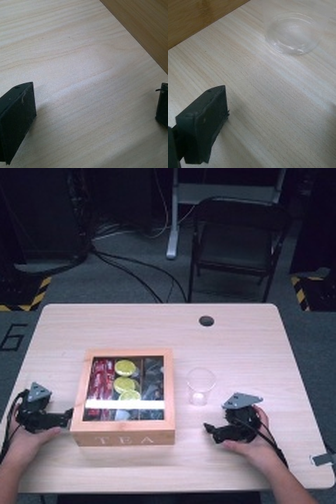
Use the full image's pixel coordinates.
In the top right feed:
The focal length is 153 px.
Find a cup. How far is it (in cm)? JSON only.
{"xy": [294, 33], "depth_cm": 14.0}
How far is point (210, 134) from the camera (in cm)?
6.7
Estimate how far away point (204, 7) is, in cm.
13.2
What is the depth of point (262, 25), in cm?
14.5
